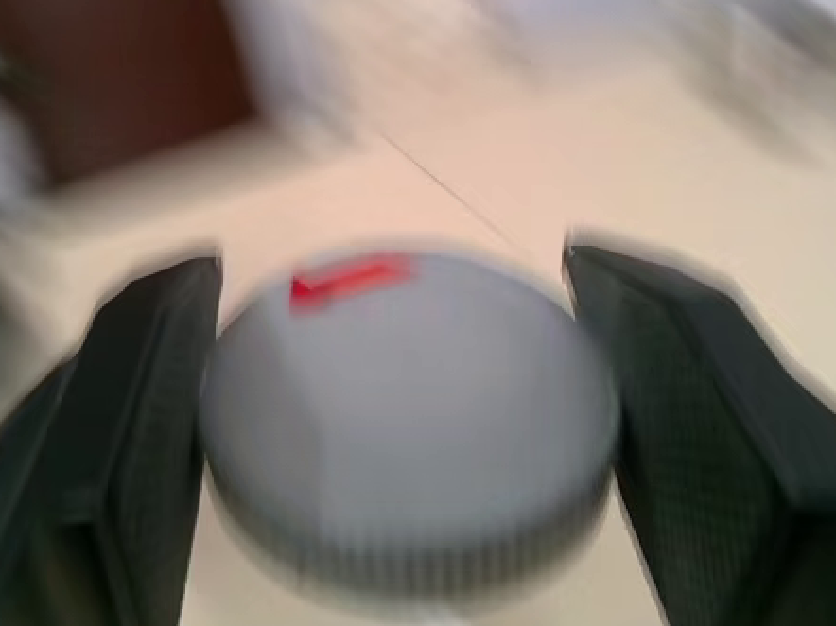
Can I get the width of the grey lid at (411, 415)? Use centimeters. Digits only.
4.4
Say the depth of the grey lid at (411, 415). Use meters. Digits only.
0.078
